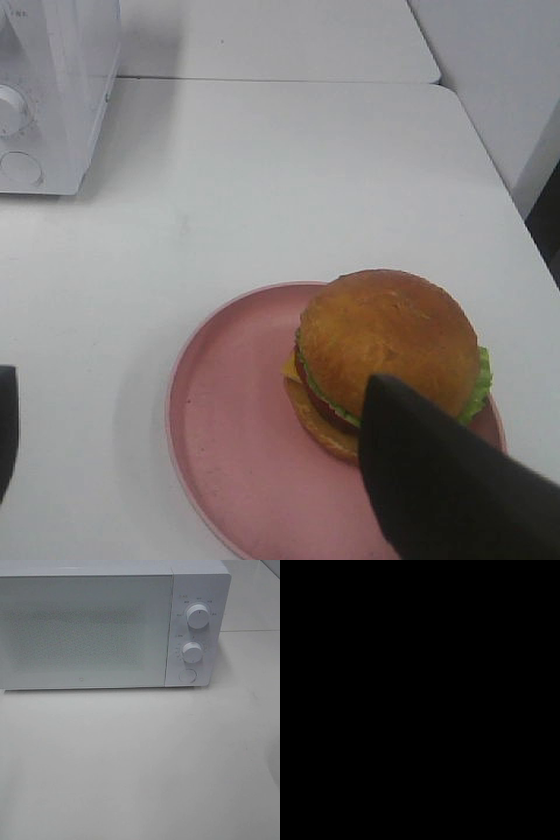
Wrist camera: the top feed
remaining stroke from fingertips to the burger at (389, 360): 0.165 m
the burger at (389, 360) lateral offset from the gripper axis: right: 0.104 m
